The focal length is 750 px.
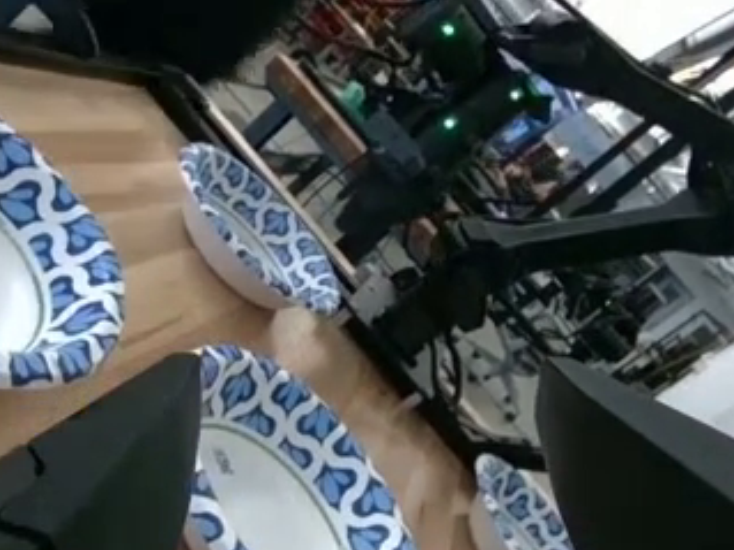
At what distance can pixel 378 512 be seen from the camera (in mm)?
450

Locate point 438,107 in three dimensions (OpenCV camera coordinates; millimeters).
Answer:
(68, -164, 731)

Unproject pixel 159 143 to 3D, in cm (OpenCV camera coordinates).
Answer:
(-19.1, -12.1, 67.3)

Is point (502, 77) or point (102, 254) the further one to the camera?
point (502, 77)

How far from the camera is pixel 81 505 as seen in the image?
0.063 metres

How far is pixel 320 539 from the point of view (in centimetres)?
43.0

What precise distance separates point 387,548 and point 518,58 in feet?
1.490

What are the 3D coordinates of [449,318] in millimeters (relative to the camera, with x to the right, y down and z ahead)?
(81, 43, 755)

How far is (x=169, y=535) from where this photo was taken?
8.9cm

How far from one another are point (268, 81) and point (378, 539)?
5.070 feet

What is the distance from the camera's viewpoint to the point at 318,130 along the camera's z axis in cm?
181.1

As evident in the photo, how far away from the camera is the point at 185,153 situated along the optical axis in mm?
604

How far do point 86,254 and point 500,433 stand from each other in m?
0.534

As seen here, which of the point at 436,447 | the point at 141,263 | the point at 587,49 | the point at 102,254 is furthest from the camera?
the point at 436,447

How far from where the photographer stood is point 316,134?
5.962ft

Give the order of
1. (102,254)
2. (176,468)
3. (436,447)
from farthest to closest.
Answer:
(436,447)
(102,254)
(176,468)

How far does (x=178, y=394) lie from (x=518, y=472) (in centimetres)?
70.6

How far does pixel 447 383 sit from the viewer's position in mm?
786

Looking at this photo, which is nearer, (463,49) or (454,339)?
(463,49)

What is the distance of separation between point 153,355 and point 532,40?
0.448 meters

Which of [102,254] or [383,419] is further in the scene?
[383,419]

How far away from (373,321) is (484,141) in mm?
213

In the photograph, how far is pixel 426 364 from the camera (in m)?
0.780
